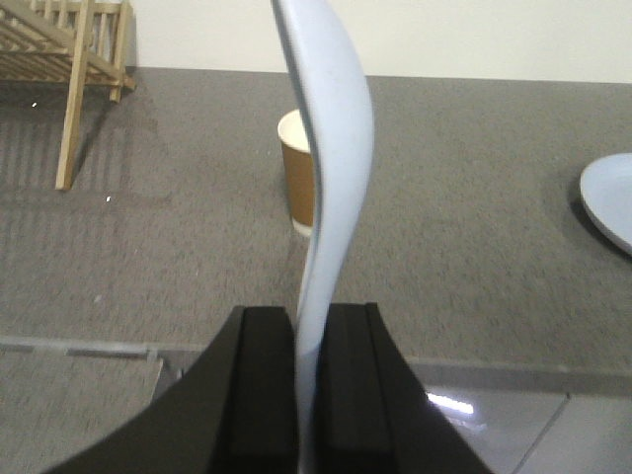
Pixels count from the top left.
camera-to-pixel (57, 110) distance (millimeters) ... 768
range pixel (517, 216) to pixel (293, 293) (millimeters) ... 297
d_depth(pixel (293, 293), pixel (140, 408)) (millimeters) ... 111
lens-to-pixel (517, 216) distance (millimeters) ... 595
dist pixel (366, 254) to pixel (140, 408) (millimeters) ... 277
